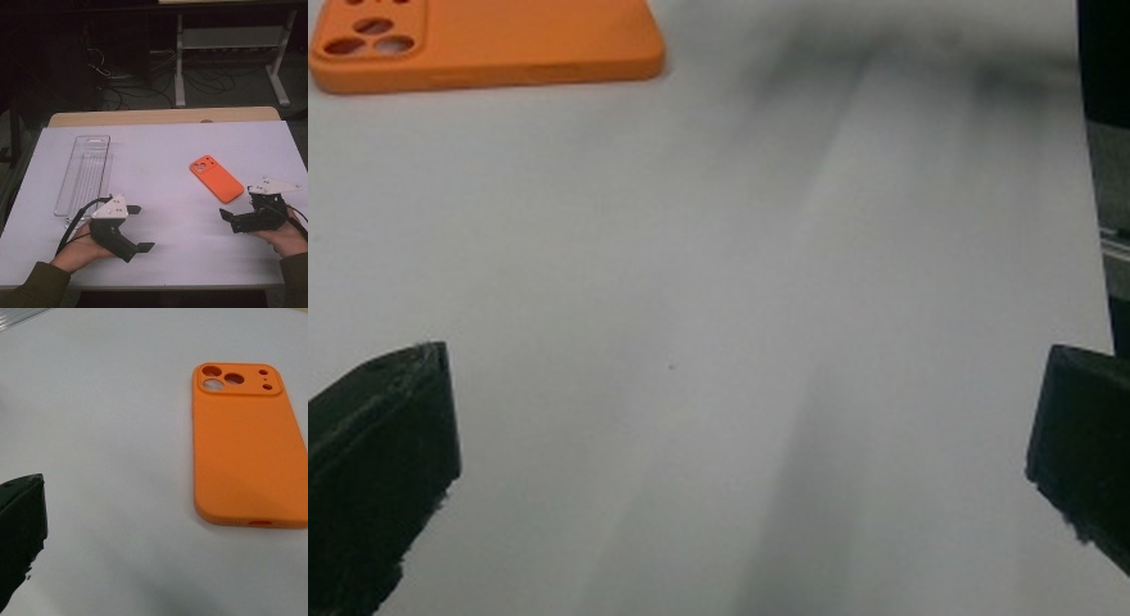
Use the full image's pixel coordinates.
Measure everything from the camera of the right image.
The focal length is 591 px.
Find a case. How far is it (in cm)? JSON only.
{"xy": [488, 41], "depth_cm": 26.0}
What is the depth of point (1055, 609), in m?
0.142
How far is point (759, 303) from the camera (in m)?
0.194
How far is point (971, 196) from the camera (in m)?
0.240
